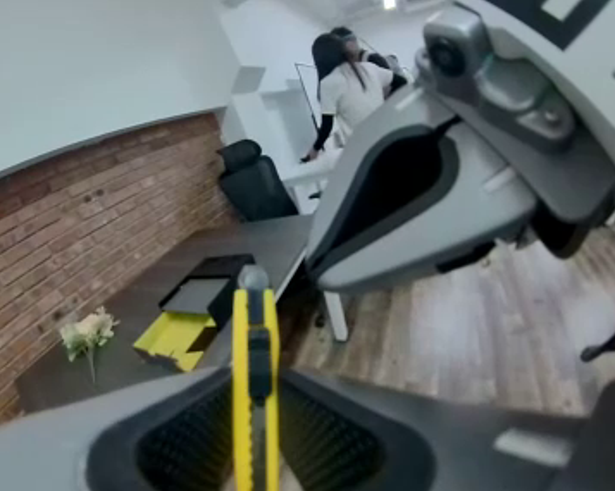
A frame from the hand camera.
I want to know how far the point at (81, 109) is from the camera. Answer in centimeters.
About 70.5 cm.
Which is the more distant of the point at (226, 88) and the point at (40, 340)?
the point at (226, 88)
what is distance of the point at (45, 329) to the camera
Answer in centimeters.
It's about 64.5 cm away.
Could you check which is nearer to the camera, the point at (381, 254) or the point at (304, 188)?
The point at (381, 254) is closer.
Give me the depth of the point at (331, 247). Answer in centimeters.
The depth is 13.1 cm.
